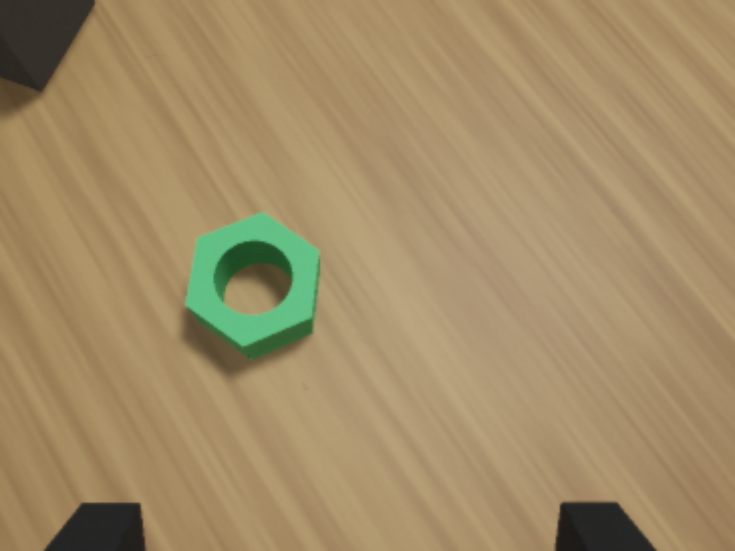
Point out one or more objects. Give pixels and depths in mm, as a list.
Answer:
- nut (238, 254): 136 mm

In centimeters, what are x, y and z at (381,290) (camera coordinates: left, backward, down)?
(-0.3, -14.4, 0.4)

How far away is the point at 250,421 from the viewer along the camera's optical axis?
0.434 ft

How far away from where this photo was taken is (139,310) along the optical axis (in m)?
0.14

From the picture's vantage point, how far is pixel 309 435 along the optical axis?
13.2 centimetres

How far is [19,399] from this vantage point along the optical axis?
13.1cm

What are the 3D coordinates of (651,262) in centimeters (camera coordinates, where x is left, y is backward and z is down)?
(-6.7, -15.0, -0.3)

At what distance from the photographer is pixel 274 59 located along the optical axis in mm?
163

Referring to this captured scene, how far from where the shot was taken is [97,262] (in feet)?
0.47

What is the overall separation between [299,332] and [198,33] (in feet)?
0.28

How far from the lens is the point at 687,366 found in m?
0.14

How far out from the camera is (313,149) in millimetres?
155

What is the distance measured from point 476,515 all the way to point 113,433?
0.257ft

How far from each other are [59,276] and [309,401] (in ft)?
0.21
